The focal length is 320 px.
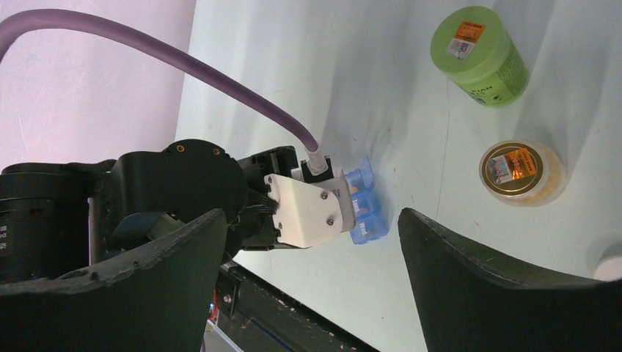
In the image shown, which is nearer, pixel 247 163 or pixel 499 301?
pixel 499 301

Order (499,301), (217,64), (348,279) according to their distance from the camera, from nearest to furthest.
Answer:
1. (499,301)
2. (348,279)
3. (217,64)

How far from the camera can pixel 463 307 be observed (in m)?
0.086

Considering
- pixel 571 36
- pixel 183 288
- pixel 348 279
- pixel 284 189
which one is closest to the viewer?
pixel 183 288

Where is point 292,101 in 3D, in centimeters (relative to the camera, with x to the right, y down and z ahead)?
(-3.4, -12.1, 50.2)

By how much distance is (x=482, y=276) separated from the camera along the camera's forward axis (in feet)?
0.249

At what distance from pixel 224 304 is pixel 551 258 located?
49.7 centimetres

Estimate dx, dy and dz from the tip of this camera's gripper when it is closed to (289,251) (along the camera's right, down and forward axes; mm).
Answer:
(-36, 97, 332)

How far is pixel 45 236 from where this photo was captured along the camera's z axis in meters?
0.178

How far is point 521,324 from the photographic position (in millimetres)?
62

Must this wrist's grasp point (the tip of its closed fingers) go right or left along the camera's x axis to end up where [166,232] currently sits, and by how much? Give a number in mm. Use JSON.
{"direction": "left", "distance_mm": 80}

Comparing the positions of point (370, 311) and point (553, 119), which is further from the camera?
point (370, 311)

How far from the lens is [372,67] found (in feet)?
1.326

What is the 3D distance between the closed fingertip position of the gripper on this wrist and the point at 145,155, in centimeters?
9.4

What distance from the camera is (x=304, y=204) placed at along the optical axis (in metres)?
0.232

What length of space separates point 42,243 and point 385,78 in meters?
0.361

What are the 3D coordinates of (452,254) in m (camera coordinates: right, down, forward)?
(0.041, 0.022, 0.091)

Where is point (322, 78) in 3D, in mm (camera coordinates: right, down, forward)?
(13, -145, 463)

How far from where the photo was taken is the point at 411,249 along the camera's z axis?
0.424ft

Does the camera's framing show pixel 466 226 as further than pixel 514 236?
Yes

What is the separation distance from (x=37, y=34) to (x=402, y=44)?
2.276 ft

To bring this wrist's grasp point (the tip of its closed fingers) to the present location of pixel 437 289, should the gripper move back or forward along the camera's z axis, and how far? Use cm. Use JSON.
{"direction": "back", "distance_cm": 4.6}

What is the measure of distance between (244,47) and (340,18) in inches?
9.28

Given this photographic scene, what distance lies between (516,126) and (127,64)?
30.87 inches

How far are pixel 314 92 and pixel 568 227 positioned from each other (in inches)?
13.53

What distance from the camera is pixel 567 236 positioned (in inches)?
10.23

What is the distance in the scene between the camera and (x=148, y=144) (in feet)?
2.571
